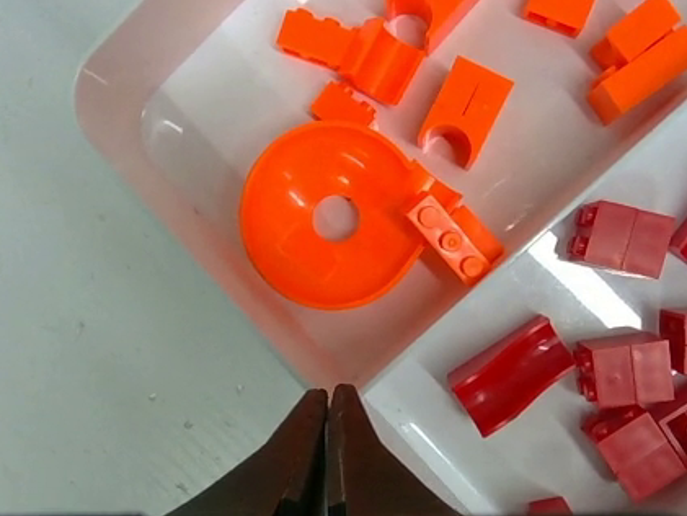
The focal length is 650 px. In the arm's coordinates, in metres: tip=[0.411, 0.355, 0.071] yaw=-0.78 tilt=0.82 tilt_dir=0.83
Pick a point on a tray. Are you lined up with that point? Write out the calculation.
Tray: pixel (180, 191)
Going straight down, the gripper lands at: (343, 377)
Offset right in the image ≈ -0.046 m
Offset up in the image ≈ 0.054 m
Image right, in the arm's axes = (cos(yaw), sin(yaw)) = (cos(-0.78), sin(-0.78)) = (0.711, -0.703)
Image up, in the arm's axes = (-sin(yaw), cos(yaw)) = (0.703, 0.711)
Move = offset right * image right + offset up * image up = -0.046 * (0.711, -0.703) + 0.054 * (0.703, 0.711) = (0.005, 0.071) m
Goal = tip + move = (0.411, 0.355) + (0.005, 0.071) = (0.416, 0.426) m
Distance to move = sqrt(0.005^2 + 0.071^2) = 0.071 m
Lined up (within 0.02 m)? 0.071 >= 0.02, so no
